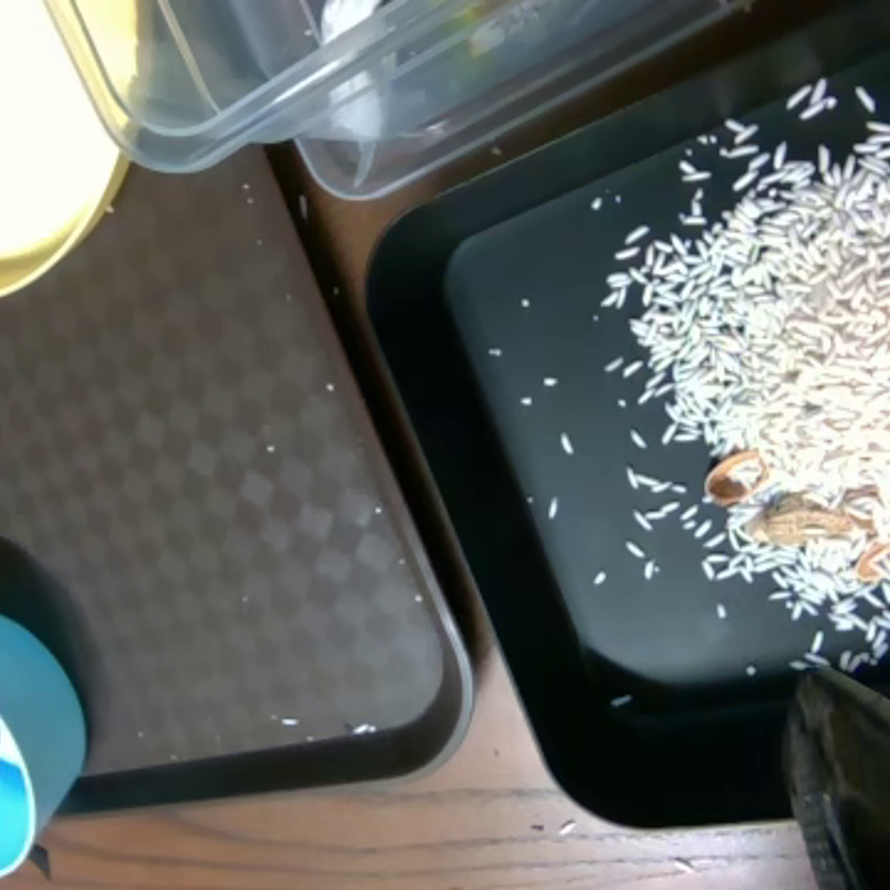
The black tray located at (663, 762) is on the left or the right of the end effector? Hmm, right.
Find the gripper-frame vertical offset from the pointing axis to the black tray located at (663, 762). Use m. Move 0.122m down.
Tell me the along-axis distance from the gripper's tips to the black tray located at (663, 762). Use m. It's 0.113m.
